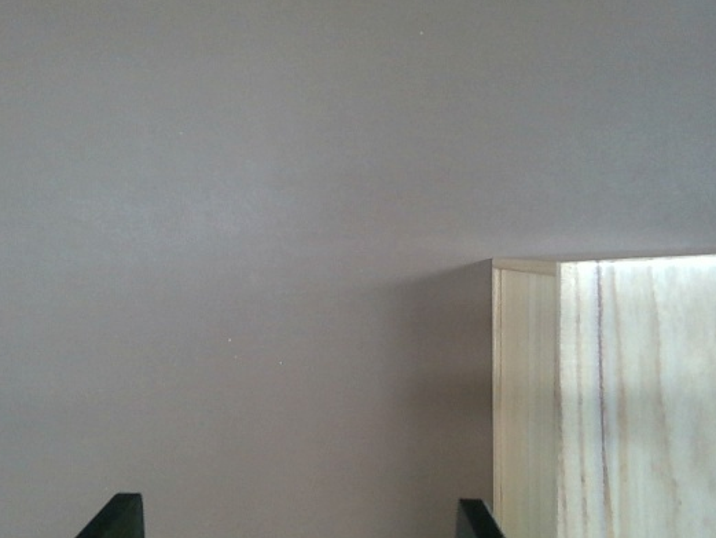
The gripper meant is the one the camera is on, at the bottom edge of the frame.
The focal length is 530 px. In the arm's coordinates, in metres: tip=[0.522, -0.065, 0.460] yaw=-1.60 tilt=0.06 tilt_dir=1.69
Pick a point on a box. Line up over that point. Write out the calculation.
Box: pixel (632, 432)
Spot straight below the gripper: (348, 342)
Offset right in the picture: about 0.227 m
Offset up in the picture: about -0.048 m
Picture right, in the arm's axes = (cos(yaw), sin(yaw)) = (cos(-1.60), sin(-1.60)) = (-0.029, -1.000)
Picture up, in the arm's axes = (-sin(yaw), cos(yaw)) = (1.000, -0.029)
Move = offset right * picture right + offset up * picture up = 0.227 * (-0.029, -1.000) + (-0.048) * (1.000, -0.029) = (-0.055, -0.226) m
New position = tip + move = (0.522, -0.065) + (-0.055, -0.226) = (0.467, -0.291) m
Distance to move = sqrt((-0.055)^2 + (-0.226)^2) = 0.233 m
Already lined up (within 0.02 m)? 0.233 >= 0.02, so no
